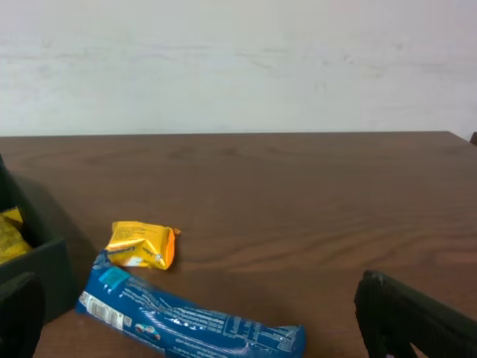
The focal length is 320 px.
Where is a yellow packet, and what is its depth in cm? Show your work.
Location: (139, 248)
Edges: (111, 240), (173, 250)
Size in pixels = √((173 - 111)² + (250 - 240)²) = 63 px
True size ≈ 6.1 cm
Distance = focal length · true size / size in pixels = 320 · 6.1 / 63 = 31.0 cm
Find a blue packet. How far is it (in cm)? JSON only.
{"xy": [186, 331], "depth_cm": 22.2}
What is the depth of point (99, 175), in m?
0.474
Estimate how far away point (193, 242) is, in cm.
35.4
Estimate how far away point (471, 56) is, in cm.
56.5
